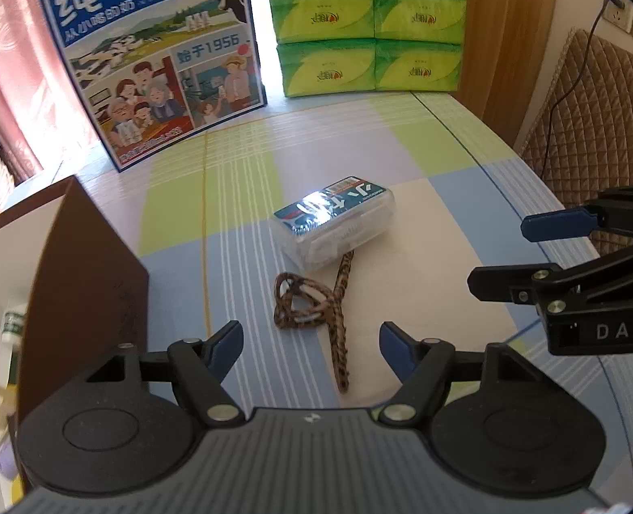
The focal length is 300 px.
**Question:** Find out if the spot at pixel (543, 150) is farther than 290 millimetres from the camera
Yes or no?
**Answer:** yes

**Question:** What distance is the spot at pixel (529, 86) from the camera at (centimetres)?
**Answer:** 55.1 centimetres from the camera.

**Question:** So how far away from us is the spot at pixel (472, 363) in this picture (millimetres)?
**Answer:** Approximately 84 millimetres.

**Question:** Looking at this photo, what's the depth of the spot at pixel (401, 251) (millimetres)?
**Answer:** The camera is 235 millimetres from the spot at pixel (401, 251).

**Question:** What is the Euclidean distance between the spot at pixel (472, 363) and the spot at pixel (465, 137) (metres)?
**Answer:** Around 0.325 metres.

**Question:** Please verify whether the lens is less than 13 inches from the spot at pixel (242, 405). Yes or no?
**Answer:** yes

